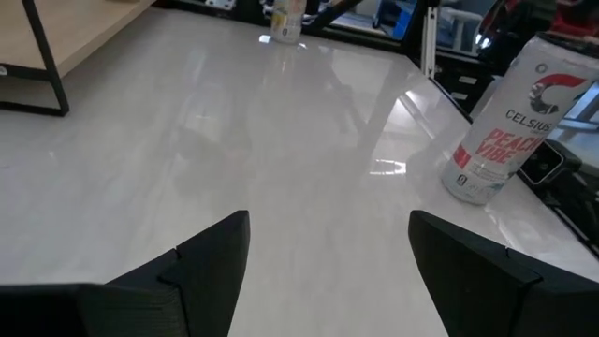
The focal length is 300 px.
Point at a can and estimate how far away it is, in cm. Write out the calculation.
Position in the image: (552, 75)
Opposite edges: (494, 93), (545, 138)
Size in the image = √((545 − 494)² + (138 − 93)²) = 68 px
Real size ≈ 5.5 cm
Depth = focal length × real size / size in the image = 300 × 5.5 / 68 = 24.3 cm
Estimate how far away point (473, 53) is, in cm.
72.4
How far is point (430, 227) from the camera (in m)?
0.09
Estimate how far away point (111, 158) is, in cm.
25.1
